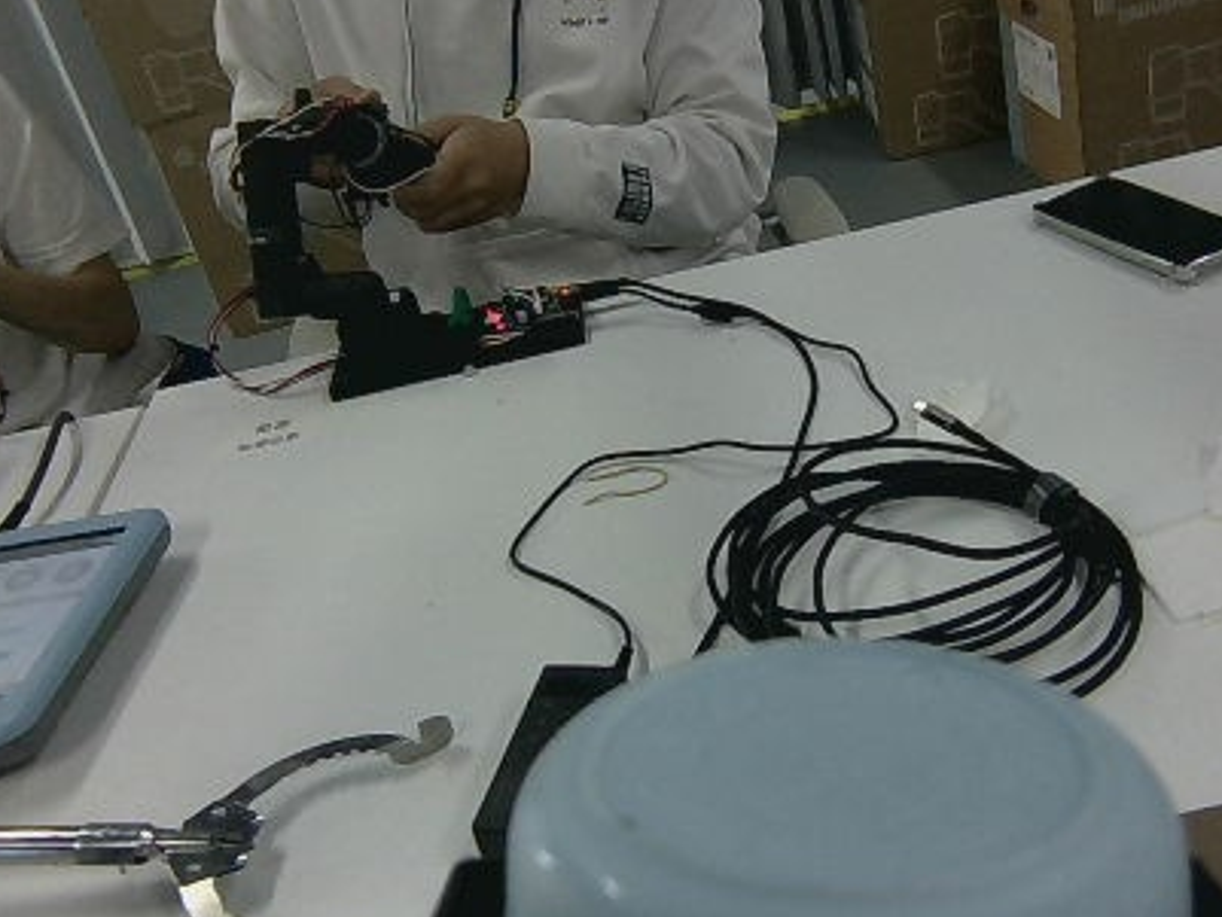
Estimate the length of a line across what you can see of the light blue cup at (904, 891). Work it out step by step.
Actual size: about 5.7 cm
Edge pixels: (510, 891), (1186, 891)
Apparent size = 1186 - 510 = 676 px
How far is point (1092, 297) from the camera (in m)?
0.982
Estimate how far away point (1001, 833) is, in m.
0.113
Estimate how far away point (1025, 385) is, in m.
0.907
